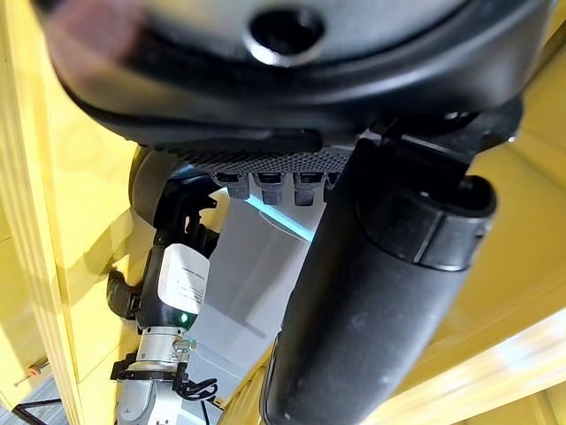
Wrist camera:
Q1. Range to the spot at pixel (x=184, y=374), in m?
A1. Close to 0.290 meters.

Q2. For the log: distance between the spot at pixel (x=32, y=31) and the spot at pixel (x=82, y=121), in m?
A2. It comes to 0.077 meters.

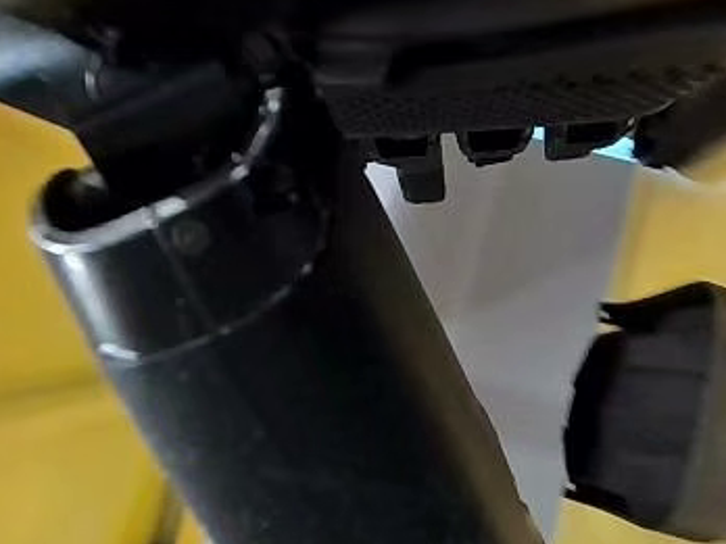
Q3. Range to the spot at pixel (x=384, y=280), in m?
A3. Close to 0.073 meters.

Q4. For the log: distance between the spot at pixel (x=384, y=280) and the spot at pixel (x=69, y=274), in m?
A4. It comes to 0.032 meters.

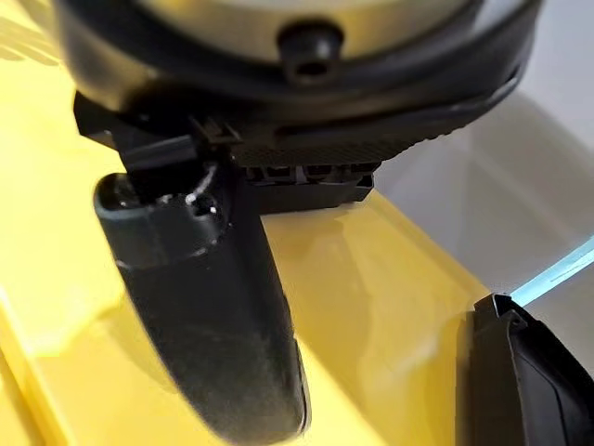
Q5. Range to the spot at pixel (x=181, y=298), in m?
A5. Close to 0.054 meters.

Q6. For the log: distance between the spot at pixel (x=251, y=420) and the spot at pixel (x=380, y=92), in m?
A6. It comes to 0.084 meters.

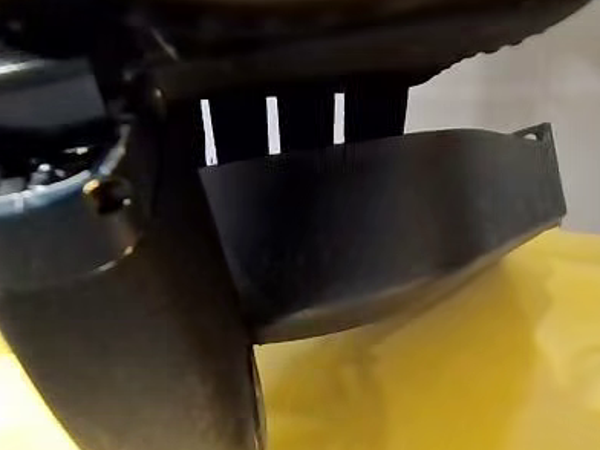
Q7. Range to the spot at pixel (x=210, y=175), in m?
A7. Close to 0.084 meters.

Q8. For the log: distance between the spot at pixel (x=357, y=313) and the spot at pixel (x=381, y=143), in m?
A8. It comes to 0.034 meters.

